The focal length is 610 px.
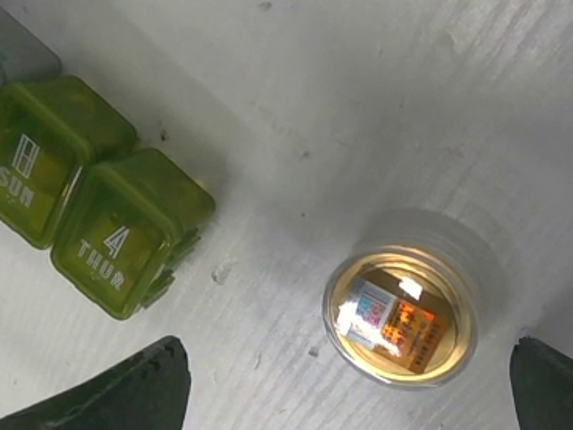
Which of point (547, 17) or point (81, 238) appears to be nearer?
point (547, 17)

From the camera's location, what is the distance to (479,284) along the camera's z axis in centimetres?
14.4

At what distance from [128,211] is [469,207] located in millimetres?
84

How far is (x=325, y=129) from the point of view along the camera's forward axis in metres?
0.149

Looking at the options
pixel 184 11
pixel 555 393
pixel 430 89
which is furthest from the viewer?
pixel 184 11

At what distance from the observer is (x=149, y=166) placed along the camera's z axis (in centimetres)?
16.4

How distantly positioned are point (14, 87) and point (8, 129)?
0.012 m

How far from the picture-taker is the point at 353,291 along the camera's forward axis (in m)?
0.144

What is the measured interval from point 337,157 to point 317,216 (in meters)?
0.017

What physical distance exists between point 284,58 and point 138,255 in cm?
6.2

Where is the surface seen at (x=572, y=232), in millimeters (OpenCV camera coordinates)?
(64, 4, 129)

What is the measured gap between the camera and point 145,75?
0.168m

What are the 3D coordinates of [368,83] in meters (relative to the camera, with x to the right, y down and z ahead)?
(0.019, -0.030, 0.140)

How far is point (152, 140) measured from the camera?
17.5 centimetres

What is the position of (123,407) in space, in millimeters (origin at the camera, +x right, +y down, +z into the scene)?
(-29, 35, 109)

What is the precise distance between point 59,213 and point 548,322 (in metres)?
0.128

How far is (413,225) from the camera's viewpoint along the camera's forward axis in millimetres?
146

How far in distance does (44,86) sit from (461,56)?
0.342ft

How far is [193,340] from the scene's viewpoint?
7.74 inches

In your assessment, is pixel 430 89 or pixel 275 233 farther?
pixel 275 233

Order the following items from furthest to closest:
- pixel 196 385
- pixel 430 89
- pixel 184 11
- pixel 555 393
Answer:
1. pixel 196 385
2. pixel 184 11
3. pixel 430 89
4. pixel 555 393

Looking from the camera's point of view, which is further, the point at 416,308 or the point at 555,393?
the point at 416,308

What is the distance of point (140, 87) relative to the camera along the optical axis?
0.560 ft
